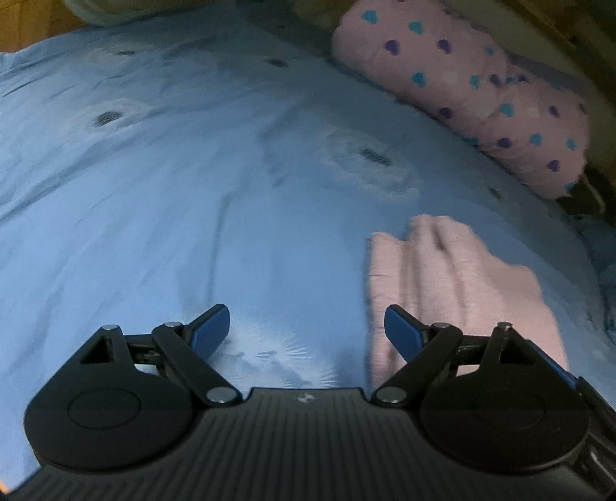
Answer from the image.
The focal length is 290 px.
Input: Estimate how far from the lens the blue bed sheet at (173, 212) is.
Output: Around 22.6 cm.
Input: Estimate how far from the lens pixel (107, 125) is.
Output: Around 26.4 cm.
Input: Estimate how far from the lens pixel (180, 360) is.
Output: Around 7.5 cm.
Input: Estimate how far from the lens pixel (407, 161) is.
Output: Around 44.3 cm.
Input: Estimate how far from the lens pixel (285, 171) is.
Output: Around 31.2 cm.
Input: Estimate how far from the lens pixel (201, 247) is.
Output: Around 21.4 cm.
